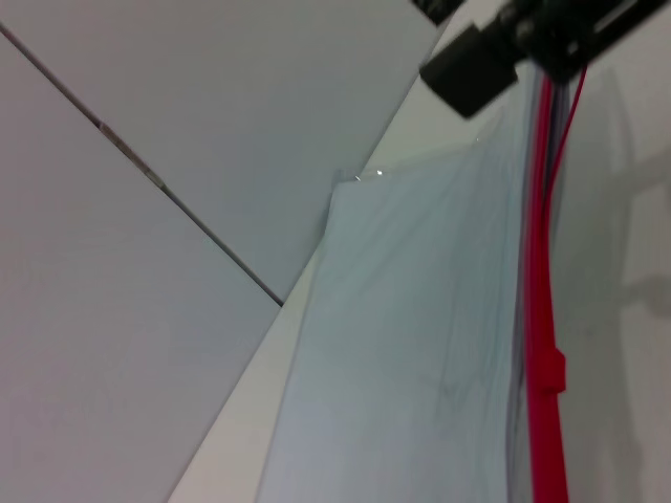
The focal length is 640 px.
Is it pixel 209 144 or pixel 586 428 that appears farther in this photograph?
pixel 209 144

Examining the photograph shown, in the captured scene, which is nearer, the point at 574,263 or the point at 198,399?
the point at 574,263

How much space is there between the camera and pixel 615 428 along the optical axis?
24.9 cm

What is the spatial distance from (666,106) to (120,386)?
320mm

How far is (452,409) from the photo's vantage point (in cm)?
29.5

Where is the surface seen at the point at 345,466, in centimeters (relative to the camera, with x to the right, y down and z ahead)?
(0.8, 10.2, 30.9)

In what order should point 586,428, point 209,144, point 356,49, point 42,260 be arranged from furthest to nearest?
point 356,49, point 209,144, point 42,260, point 586,428

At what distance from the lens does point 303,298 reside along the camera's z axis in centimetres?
40.7

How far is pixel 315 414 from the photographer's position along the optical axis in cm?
34.1

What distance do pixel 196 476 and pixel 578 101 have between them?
30.8 centimetres

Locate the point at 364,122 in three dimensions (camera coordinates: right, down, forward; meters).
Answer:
(0.026, -0.095, 0.457)

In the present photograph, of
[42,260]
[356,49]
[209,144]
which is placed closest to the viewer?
[42,260]

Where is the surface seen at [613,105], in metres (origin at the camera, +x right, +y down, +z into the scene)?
(0.159, -0.083, 0.360)

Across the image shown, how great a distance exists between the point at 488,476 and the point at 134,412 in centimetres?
18.5

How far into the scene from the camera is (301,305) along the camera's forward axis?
0.404 metres

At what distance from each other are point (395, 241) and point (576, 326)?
131 millimetres

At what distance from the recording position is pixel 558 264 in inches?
12.32

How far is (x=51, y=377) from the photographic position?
30.9 centimetres

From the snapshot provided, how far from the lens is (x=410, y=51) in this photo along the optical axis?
488mm

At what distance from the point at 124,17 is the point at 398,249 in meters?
0.195

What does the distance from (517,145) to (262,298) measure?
18.0 cm

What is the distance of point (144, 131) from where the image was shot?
333 mm

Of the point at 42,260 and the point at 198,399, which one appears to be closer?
the point at 42,260
